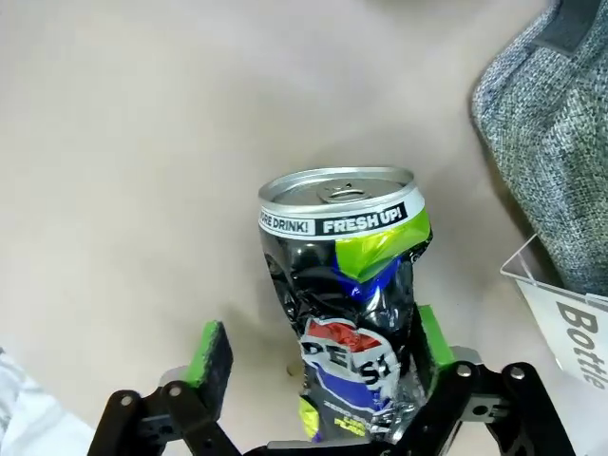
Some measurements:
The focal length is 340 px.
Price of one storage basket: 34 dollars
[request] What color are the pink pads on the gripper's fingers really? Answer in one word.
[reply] Green
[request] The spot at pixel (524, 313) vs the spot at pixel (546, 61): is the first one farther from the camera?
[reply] yes
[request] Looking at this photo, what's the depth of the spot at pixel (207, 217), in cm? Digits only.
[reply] 14.5
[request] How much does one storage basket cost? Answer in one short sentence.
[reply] One storage basket costs 34 dollars.
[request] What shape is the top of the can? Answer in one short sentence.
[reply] The top of the can is round.
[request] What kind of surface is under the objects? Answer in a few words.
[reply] A plain, pale beige surface
